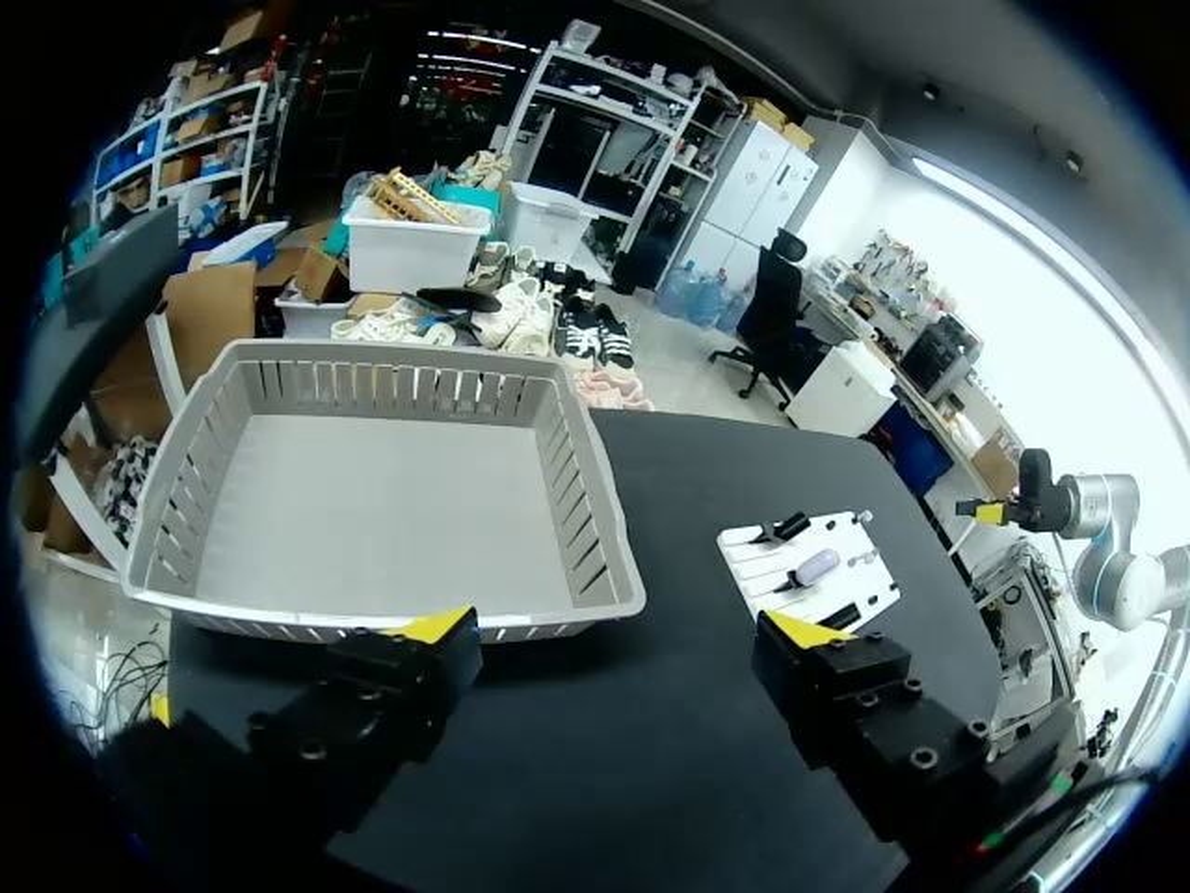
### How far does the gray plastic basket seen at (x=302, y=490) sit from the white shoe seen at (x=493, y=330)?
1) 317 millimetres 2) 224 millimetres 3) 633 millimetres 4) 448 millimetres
3

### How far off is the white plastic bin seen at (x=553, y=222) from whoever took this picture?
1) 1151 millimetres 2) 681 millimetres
1

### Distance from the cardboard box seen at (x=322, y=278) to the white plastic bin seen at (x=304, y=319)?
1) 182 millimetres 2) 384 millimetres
1

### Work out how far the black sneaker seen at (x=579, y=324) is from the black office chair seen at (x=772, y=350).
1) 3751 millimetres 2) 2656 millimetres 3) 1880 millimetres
3

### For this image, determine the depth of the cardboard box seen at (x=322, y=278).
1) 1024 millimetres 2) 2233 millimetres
1

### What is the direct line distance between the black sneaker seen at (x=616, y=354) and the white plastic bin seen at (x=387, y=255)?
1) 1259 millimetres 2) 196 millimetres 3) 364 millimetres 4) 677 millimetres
4

